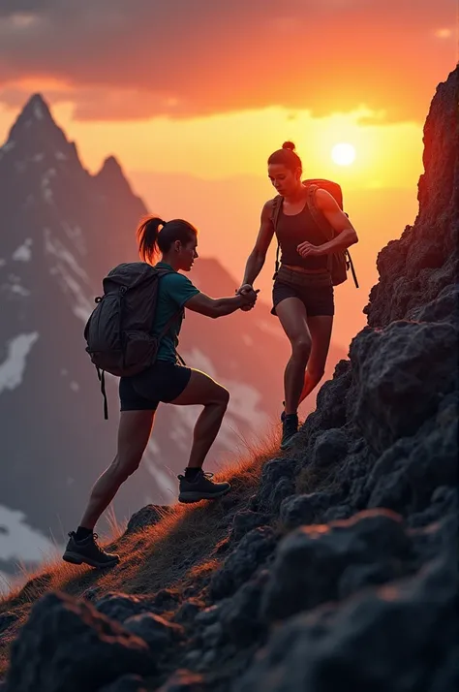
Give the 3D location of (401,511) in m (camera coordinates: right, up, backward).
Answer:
(1.06, -1.02, -5.96)

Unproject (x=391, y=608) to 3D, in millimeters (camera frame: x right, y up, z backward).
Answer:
(630, -1018, -3740)

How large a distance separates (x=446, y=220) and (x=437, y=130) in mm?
1425

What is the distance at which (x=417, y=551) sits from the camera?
4.75 meters

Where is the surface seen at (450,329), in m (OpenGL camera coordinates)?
(1.54, 0.12, -6.71)

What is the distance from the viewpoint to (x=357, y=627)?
12.1 feet

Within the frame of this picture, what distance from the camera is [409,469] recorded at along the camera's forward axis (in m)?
5.95

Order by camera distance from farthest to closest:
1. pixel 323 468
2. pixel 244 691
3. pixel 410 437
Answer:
pixel 323 468 > pixel 410 437 > pixel 244 691

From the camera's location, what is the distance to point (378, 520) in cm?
469

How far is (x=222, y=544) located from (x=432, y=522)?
159 inches

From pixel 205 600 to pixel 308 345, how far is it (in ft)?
14.5

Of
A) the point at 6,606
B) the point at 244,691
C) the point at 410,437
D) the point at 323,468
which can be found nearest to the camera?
the point at 244,691

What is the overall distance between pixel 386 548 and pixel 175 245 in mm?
5884

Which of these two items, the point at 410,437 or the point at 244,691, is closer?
the point at 244,691

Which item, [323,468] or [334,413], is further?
[334,413]

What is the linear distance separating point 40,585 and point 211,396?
415 centimetres

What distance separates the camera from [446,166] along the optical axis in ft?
34.9

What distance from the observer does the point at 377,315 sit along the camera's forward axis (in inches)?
464

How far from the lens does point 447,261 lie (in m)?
10.2

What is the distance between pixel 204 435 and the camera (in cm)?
1065

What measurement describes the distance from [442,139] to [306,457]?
13.3 feet

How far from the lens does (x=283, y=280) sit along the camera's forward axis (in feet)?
36.7

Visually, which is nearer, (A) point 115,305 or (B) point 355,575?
(B) point 355,575
